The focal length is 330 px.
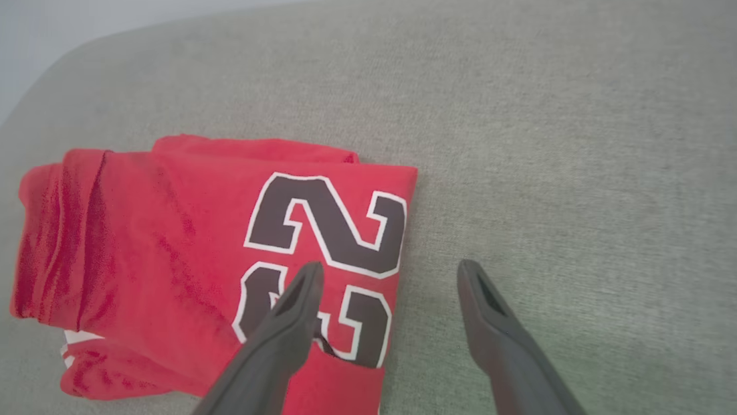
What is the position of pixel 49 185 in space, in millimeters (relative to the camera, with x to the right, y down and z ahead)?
(-177, -12, 186)

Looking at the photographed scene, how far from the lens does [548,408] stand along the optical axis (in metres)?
0.060

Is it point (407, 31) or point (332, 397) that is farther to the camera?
point (407, 31)

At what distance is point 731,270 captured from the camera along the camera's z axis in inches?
5.39

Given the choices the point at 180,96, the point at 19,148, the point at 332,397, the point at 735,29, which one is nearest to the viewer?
the point at 332,397

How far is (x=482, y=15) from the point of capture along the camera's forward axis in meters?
0.260

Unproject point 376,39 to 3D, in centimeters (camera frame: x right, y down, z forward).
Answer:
(0.7, -14.1, 28.0)

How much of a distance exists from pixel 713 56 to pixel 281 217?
27.2 centimetres

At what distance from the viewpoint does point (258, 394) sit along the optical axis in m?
0.065

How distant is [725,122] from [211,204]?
0.928 ft

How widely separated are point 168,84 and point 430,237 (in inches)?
12.66

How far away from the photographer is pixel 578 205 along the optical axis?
6.63 inches

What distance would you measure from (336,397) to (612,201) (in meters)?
0.165

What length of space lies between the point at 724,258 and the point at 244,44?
399mm

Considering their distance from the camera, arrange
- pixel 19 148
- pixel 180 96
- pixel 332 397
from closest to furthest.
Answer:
1. pixel 332 397
2. pixel 180 96
3. pixel 19 148

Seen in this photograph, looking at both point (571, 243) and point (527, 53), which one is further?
point (527, 53)

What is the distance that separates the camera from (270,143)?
21.8cm

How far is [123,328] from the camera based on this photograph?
0.580 ft

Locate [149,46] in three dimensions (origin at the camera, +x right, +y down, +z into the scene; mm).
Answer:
(-275, -202, 424)

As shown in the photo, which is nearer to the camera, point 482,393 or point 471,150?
point 482,393

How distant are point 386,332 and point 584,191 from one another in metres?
0.127

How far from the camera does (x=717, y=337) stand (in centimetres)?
12.9

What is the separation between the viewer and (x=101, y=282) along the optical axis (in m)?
0.182
